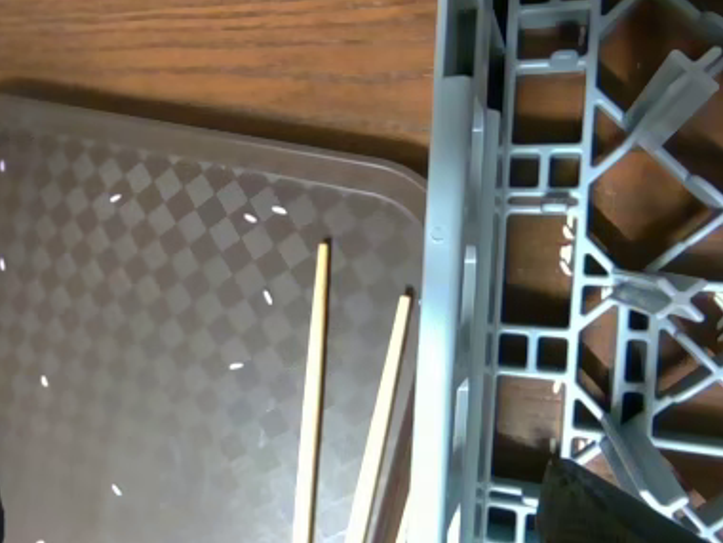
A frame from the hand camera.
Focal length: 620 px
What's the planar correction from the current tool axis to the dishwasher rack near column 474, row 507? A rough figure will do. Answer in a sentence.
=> Move the gripper 7 centimetres to the right and 8 centimetres down.
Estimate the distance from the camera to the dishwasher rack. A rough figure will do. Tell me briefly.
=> Somewhere near 20 centimetres.
